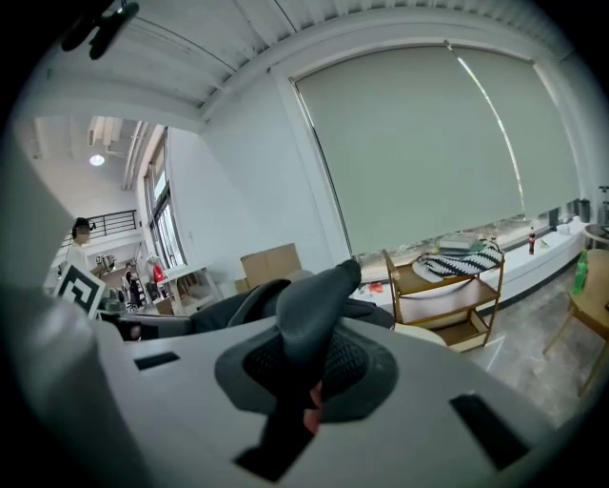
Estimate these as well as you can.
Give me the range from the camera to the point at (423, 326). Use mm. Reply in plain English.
The camera's distance to the point at (423, 326) comes out to 594 mm.
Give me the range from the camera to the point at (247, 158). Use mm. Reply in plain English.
The camera's distance to the point at (247, 158) comes out to 1100 mm.
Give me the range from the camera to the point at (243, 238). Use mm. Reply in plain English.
The camera's distance to the point at (243, 238) comes out to 1297 mm.
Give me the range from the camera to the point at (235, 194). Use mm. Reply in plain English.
The camera's distance to the point at (235, 194) comes out to 1226 mm.
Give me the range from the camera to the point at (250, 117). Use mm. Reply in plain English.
The camera's distance to the point at (250, 117) comes out to 1003 mm.
